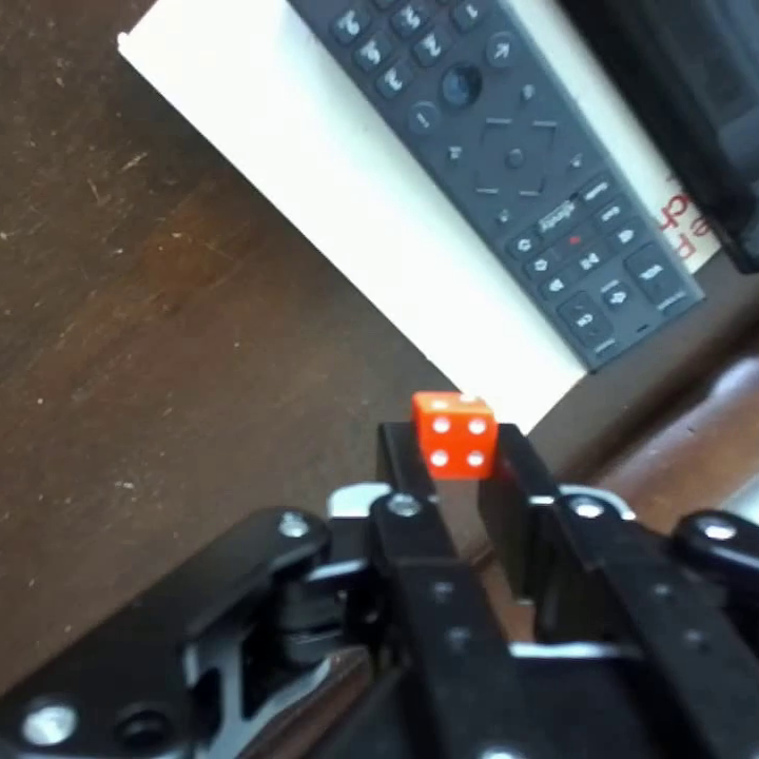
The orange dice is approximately 0.6 inches in width.
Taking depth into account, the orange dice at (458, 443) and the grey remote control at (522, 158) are 4.3 inches apart.
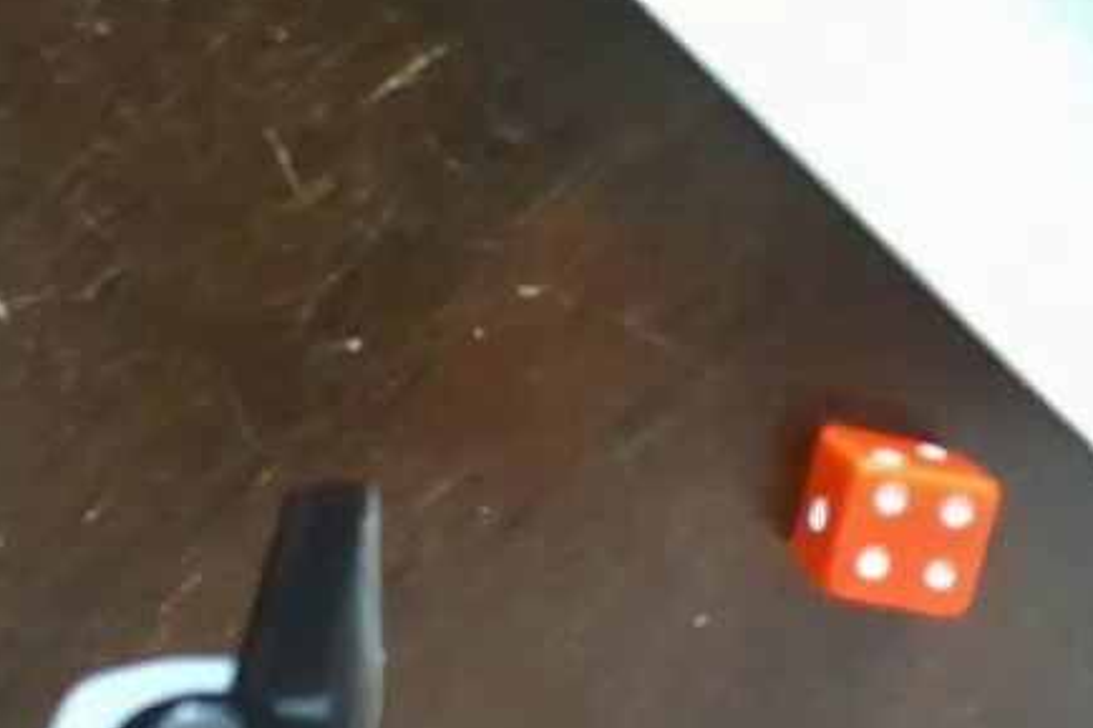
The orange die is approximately 0.8 inches in width.
